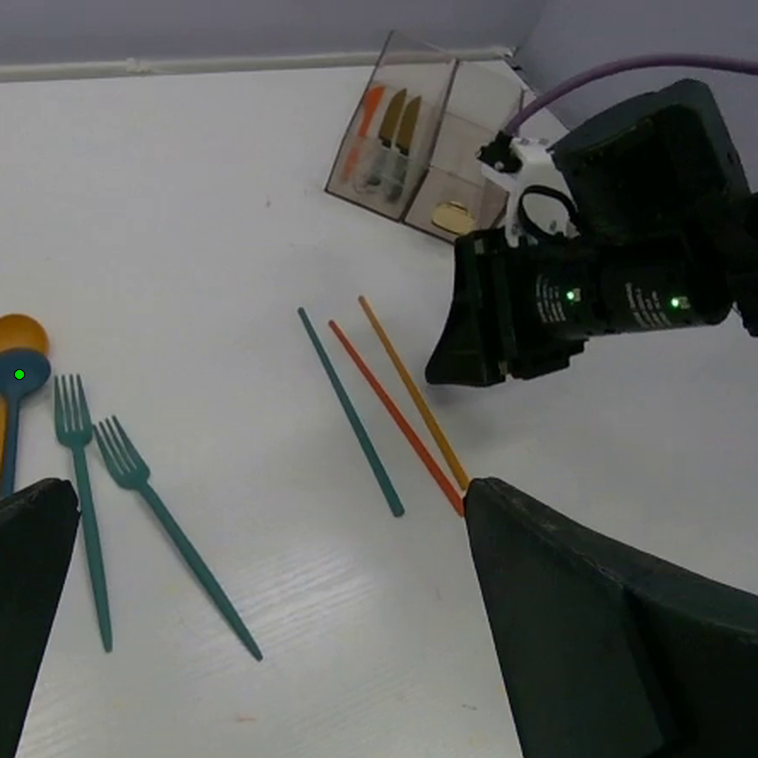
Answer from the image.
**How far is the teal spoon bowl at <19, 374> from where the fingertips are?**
approximately 33.3 cm

